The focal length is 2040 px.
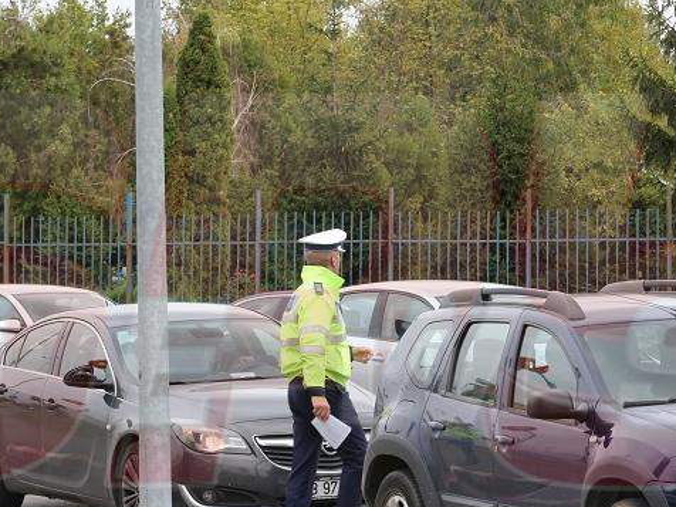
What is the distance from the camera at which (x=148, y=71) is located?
1063 cm

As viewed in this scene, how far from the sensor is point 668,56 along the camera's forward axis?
43.5 meters

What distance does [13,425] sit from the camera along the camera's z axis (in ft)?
50.0

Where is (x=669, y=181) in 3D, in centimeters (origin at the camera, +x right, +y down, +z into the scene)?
(783, -171, 4838)

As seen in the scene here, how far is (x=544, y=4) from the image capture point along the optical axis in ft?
228

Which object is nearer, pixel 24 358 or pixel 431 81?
pixel 24 358

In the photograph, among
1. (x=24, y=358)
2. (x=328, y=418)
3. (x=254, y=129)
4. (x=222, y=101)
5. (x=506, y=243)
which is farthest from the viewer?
(x=254, y=129)

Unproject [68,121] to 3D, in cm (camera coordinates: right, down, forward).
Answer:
(-804, -394, 6106)

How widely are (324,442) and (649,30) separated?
33792mm

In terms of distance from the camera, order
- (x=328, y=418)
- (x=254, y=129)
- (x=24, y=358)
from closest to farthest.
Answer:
(x=328, y=418) → (x=24, y=358) → (x=254, y=129)

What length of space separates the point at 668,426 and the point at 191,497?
4.48m

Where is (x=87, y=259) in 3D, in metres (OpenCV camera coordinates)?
(-4.34, 0.10, 35.36)

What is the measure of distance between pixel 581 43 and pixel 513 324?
60507mm

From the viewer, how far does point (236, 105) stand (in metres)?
58.7

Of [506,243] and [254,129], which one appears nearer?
[506,243]

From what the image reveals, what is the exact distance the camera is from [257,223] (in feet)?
102

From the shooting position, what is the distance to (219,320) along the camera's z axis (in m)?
15.1

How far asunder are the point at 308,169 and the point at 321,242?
128ft

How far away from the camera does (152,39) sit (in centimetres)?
1057

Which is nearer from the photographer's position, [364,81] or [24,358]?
[24,358]

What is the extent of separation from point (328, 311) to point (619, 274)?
1785 cm

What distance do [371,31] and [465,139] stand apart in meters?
26.0

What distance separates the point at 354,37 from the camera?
2720 inches
